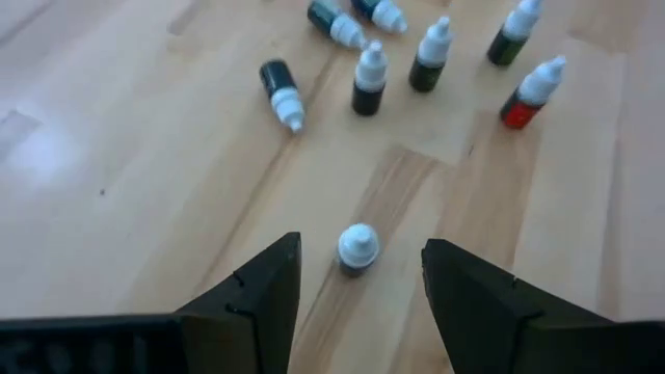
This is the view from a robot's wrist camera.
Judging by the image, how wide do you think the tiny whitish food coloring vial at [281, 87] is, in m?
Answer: 0.016 m
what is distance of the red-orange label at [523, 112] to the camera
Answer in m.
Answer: 0.196 m
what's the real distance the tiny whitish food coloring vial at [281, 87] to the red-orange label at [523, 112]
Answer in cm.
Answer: 14.2 cm
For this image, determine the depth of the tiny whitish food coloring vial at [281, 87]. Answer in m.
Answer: 0.195 m
